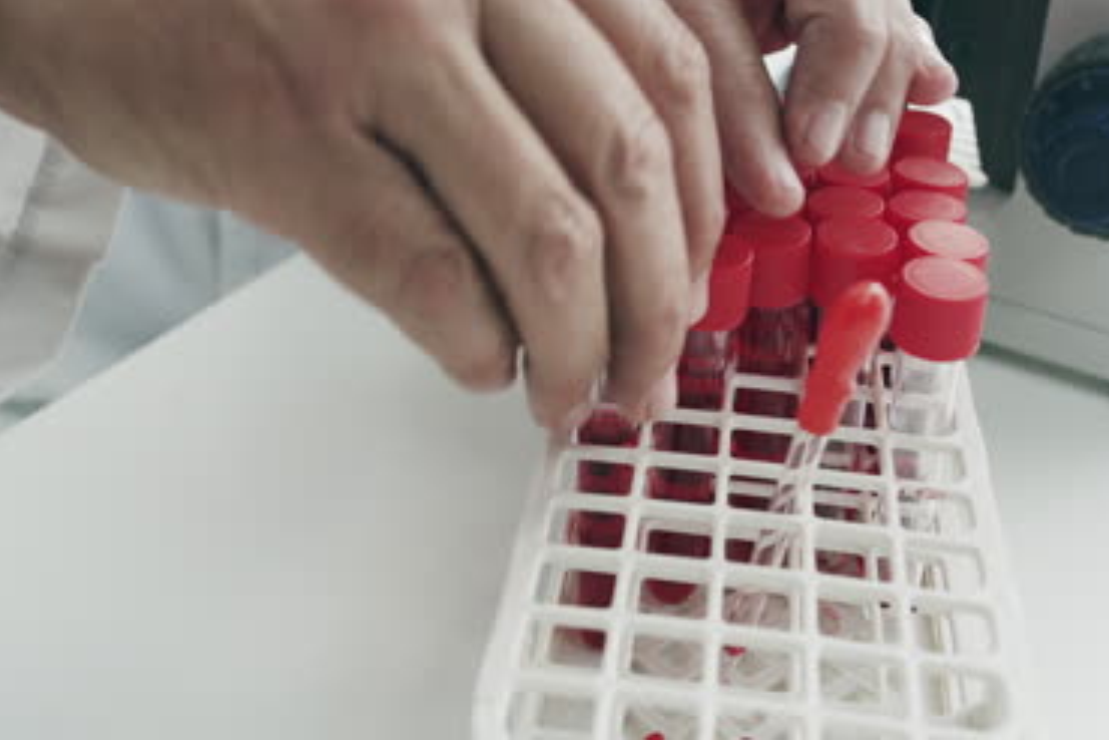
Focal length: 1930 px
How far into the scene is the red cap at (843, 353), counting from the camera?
35.3 centimeters
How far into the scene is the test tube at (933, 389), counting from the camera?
39.7 centimeters
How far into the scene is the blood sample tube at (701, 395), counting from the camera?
40.2 centimeters
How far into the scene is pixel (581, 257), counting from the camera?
32.3 centimeters
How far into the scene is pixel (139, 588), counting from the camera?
40.8 centimeters
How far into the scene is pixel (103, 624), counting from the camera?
40.0 centimeters
